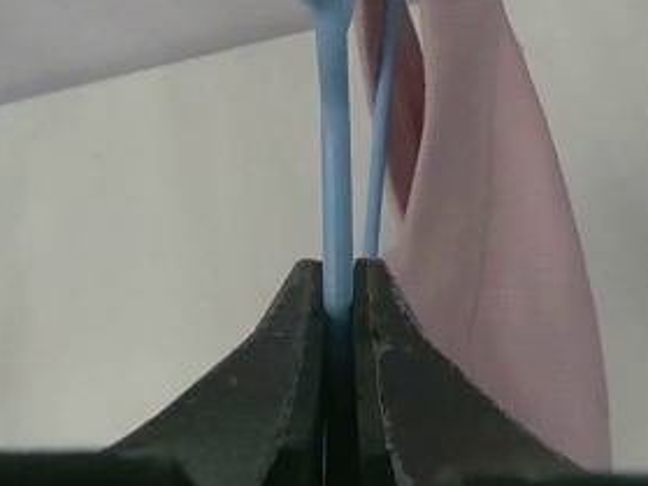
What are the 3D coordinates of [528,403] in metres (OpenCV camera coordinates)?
(0.052, 0.040, 0.232)

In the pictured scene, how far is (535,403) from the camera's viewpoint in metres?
0.232

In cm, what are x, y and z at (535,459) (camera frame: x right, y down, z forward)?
(1.8, 1.8, 7.9)

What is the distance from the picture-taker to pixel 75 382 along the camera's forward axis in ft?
2.325

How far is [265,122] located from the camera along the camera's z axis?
735 millimetres

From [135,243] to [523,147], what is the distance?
538 mm

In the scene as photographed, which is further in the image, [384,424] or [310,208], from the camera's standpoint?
[310,208]

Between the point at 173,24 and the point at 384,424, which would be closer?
the point at 384,424

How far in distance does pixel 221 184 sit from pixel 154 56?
0.144m

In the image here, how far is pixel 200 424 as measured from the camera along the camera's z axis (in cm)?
8.3

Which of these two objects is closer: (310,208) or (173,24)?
(310,208)

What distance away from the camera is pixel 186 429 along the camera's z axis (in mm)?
82

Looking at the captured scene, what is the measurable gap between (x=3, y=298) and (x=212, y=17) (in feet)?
0.930

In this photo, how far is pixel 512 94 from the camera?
234 millimetres

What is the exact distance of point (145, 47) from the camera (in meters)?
0.771

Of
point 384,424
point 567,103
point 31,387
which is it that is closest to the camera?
point 384,424

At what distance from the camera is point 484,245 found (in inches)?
9.08

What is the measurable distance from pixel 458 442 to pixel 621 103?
620mm

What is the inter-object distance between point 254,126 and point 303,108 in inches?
1.68

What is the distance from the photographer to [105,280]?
731mm

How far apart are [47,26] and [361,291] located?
677mm

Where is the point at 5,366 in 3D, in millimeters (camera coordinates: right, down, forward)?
(-247, 94, 733)

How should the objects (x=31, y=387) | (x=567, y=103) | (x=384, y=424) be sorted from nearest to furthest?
1. (x=384, y=424)
2. (x=567, y=103)
3. (x=31, y=387)
